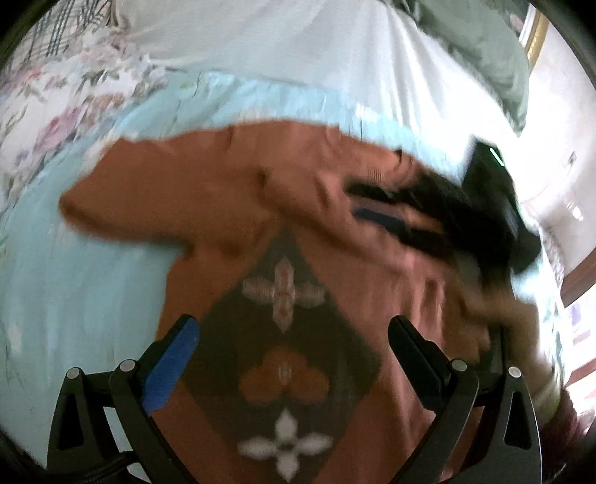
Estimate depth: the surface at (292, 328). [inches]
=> The camera is separated from the surface at (292, 328) by 6.9 inches.
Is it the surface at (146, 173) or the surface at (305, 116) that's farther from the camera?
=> Comparing how far the surface at (146, 173) and the surface at (305, 116) are from the camera, the farther is the surface at (305, 116).
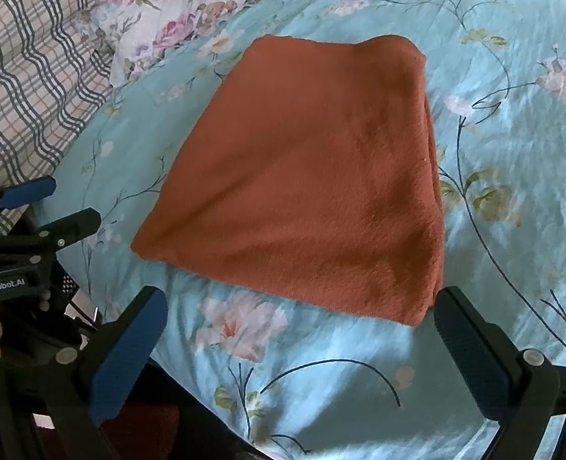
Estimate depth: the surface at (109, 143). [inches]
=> The camera is separated from the surface at (109, 143) by 16.4 inches.
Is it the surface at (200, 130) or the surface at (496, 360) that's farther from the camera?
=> Comparing how far the surface at (200, 130) and the surface at (496, 360) are from the camera, the farther is the surface at (200, 130).
